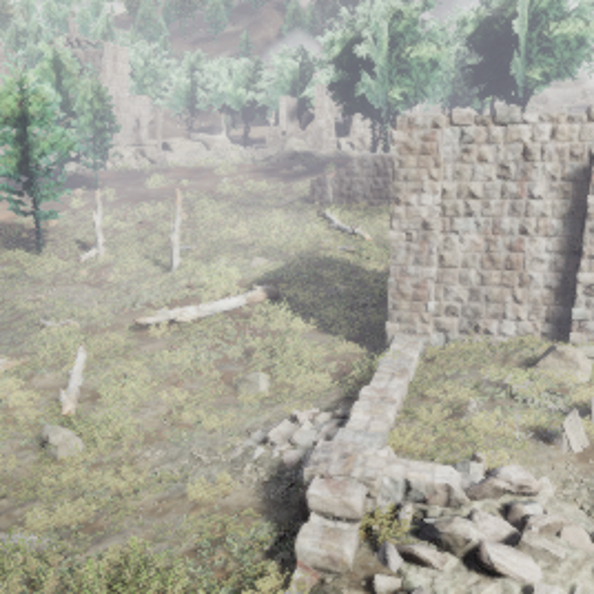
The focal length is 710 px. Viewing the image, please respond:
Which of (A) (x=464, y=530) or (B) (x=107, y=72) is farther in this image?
(B) (x=107, y=72)

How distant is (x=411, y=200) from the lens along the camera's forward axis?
20.1m

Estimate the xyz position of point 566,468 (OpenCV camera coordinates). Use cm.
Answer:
(507, 328, 1319)

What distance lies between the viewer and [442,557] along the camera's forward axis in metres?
10.1

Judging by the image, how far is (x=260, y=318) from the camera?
2424 cm

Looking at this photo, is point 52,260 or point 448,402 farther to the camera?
point 52,260

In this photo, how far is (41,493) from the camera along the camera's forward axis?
48.3 feet

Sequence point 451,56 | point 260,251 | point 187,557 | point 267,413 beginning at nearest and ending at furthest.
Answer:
point 187,557, point 267,413, point 260,251, point 451,56

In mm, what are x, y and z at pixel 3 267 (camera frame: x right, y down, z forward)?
(-14922, -1362, 36054)

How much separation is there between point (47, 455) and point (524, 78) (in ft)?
137

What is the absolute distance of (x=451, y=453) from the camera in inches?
521

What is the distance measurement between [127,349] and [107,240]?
1975cm

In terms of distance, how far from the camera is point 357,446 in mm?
12577

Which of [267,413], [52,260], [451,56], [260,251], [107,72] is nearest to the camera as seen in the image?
[267,413]

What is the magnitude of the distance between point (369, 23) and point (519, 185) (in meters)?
28.6

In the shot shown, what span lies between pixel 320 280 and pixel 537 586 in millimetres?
19341

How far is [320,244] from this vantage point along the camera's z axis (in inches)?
1399

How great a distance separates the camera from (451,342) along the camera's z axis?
2081 centimetres

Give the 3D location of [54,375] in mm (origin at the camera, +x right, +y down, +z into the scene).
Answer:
(-7193, 2395, 20670)

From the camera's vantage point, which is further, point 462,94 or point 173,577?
point 462,94

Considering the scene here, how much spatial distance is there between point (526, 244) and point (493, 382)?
16.7 ft

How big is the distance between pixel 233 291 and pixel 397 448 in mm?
13554

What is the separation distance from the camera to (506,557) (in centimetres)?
977
